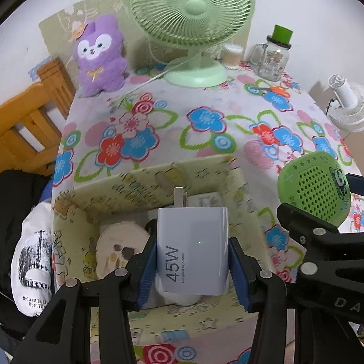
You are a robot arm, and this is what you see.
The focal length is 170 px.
Depth reading at the open yellow patterned fabric box at (78, 224)? Give it in centimeters. Answer in a sentence.
Answer:
The camera sees the open yellow patterned fabric box at (78, 224) at a depth of 17.2 centimetres.
Which has the lower depth value, the speaker at (313, 190) or the purple plush at (100, 62)? Answer in a sentence.
Answer:
Of the speaker at (313, 190) and the purple plush at (100, 62), the one in front from the camera's view is the speaker.
Of the spot at pixel (55, 246) and the spot at pixel (121, 96), which sits deeper in the scene? Answer in a sentence.
Answer:
Ranking the spot at pixel (55, 246) and the spot at pixel (121, 96) by depth, the farther comes out as the spot at pixel (121, 96).
Now find how far the speaker at (313, 190) is from the spot at pixel (121, 96). Give it in centimeters. Answer in a sentence.
Answer:
Measured point to point, the spot at pixel (121, 96) and the speaker at (313, 190) are 42.5 centimetres apart.
how much behind the spot at pixel (113, 206) is the spot at pixel (182, 112)
Give it in centimeters. Answer in a sentence.
Answer:
Along the optical axis, the spot at pixel (182, 112) is offset behind the spot at pixel (113, 206) by 13.7 centimetres.
Tell me the distance from the viewpoint to the spot at pixel (319, 152). Give it in centimeters. Answer in a sentence.
Answer:
The range from the camera to the spot at pixel (319, 152) is 12.1 centimetres.
